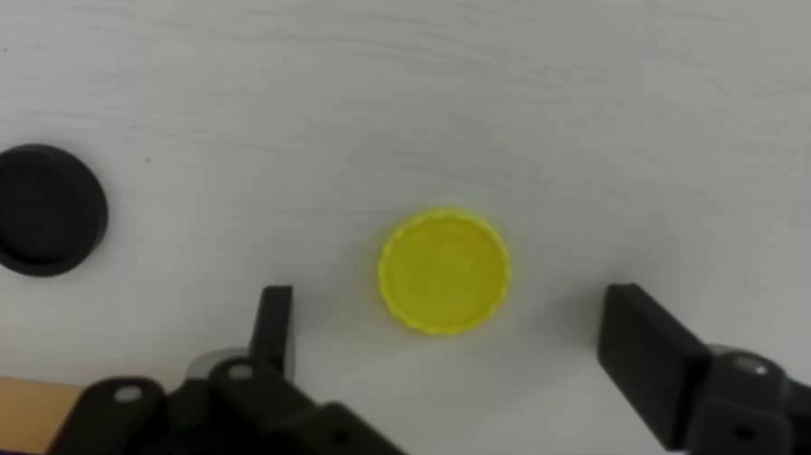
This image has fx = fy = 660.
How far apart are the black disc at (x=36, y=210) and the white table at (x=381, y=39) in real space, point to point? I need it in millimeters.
I'd say 91mm.

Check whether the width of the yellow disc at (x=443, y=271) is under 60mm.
Yes.

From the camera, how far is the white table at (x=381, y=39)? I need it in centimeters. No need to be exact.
Somewhere near 15cm.

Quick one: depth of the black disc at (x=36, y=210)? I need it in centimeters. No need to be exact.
It's roughly 16cm from the lens.

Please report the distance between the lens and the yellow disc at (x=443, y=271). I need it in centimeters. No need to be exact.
Around 16cm.

